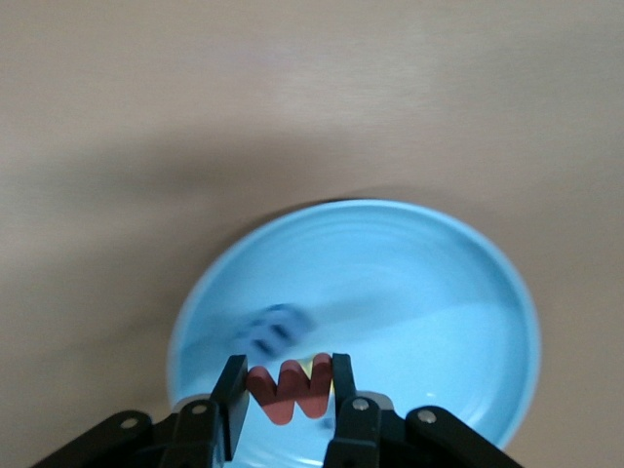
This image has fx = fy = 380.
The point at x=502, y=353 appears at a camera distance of 0.216m.
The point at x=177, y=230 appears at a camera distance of 0.202m.
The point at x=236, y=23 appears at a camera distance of 0.179m.
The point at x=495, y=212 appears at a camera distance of 0.211m.
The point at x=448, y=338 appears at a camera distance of 0.220m.
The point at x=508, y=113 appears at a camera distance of 0.198m.
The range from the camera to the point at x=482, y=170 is 0.204m.
